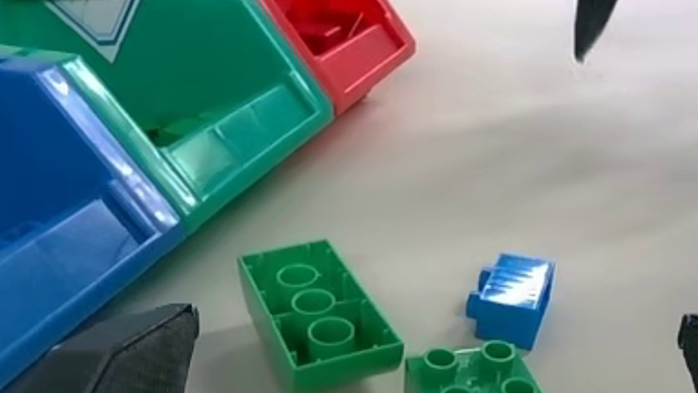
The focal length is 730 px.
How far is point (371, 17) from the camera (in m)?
0.414
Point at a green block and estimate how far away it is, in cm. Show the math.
Pixel: (326, 335)
Edges: (262, 338), (364, 292)
Span in the image = √((364 - 262)² + (338 - 292)²) = 112 px
Physical span ≈ 3.3 cm
Depth = focal length · physical span / span in the image = 730 · 3.3 / 112 = 21.5 cm
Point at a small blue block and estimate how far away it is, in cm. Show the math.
Pixel: (508, 304)
Edges: (475, 291), (547, 307)
Span in the image = √((547 - 475)² + (307 - 291)²) = 74 px
Physical span ≈ 2.3 cm
Depth = focal length · physical span / span in the image = 730 · 2.3 / 74 = 22.7 cm
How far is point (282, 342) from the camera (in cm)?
19.9
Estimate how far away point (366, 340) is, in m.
0.214
